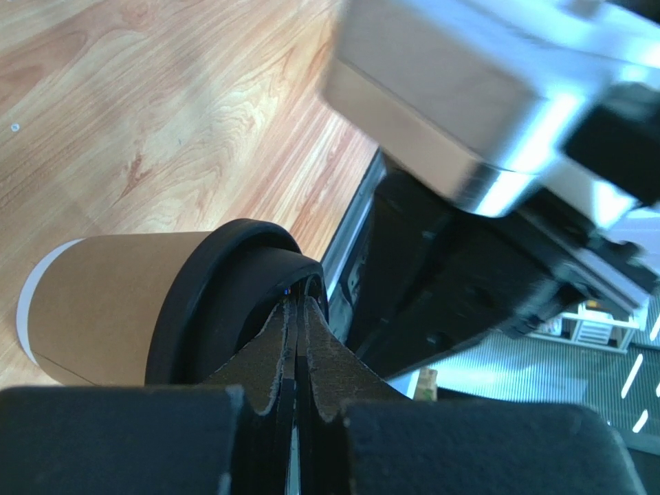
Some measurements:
In this image, the depth of the takeout coffee seen at x=101, y=309 is roughly 0.138 m.
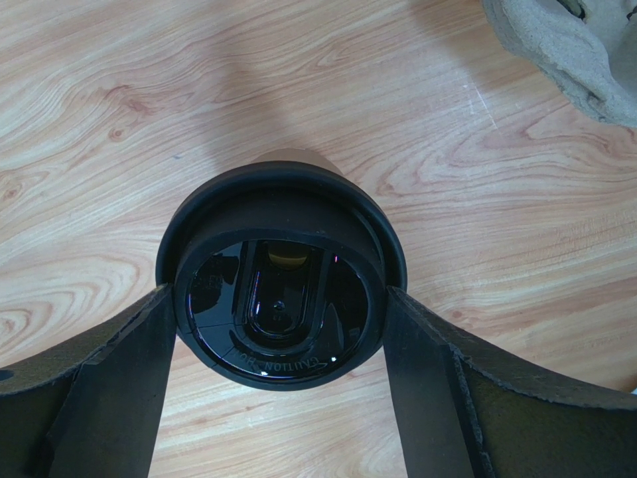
In this image, the depth of the takeout coffee seen at x=281, y=239 is roughly 0.123 m.
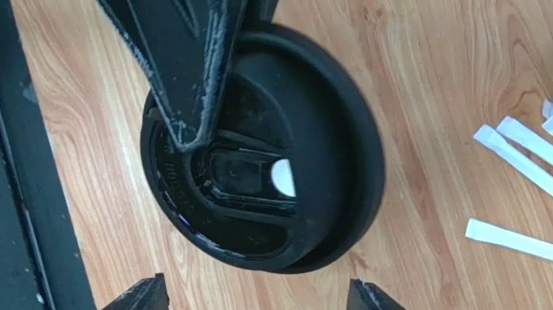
In this image, the depth of the round black lid seen at x=273, y=181 is roughly 0.194 m.
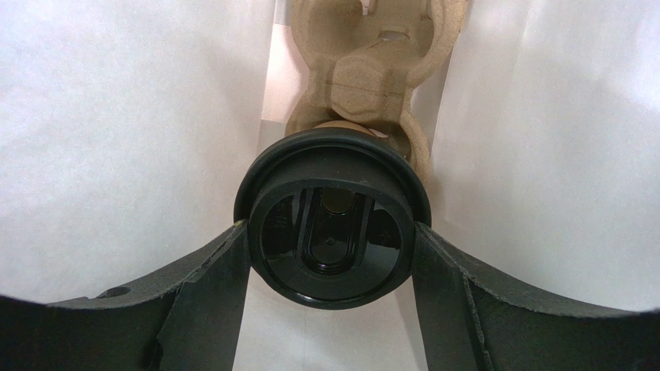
In this image, the depth of the takeout coffee seen at x=333, y=181 is roughly 0.121 m.
